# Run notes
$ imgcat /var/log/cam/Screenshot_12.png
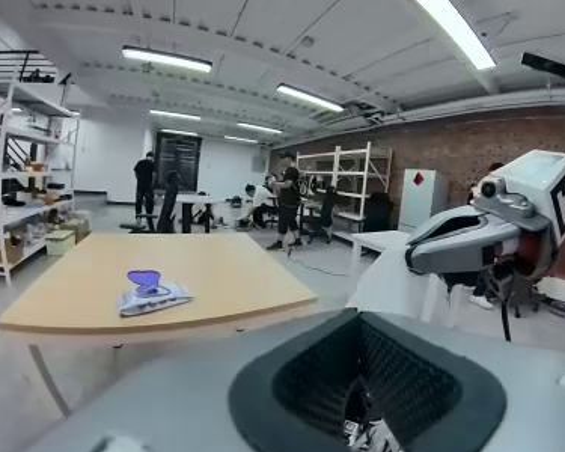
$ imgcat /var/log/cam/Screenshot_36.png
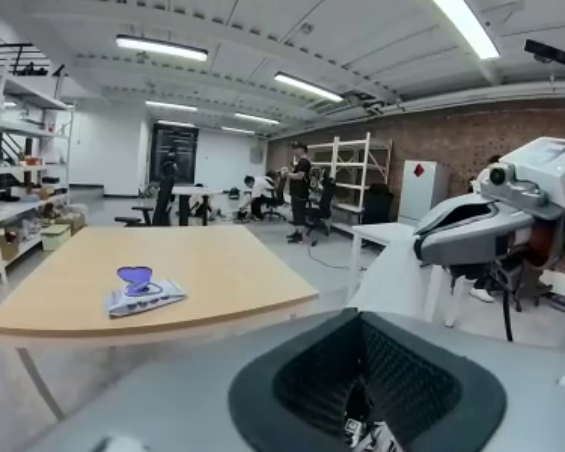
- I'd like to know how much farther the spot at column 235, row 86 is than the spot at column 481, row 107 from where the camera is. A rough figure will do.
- 2.3 m
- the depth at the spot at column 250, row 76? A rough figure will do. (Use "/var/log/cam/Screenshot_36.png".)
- 4.1 m
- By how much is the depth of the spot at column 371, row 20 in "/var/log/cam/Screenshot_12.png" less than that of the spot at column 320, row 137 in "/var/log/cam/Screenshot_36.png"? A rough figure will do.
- 4.1 m
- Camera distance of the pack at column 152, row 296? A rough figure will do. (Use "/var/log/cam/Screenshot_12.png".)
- 0.7 m
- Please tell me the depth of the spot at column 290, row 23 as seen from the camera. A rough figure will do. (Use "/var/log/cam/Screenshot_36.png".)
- 2.2 m
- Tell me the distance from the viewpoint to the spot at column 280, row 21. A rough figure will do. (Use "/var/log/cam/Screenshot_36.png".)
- 2.2 m
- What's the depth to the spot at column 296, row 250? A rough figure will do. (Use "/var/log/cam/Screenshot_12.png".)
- 4.1 m
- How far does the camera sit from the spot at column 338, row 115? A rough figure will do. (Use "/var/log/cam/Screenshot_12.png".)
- 4.6 m
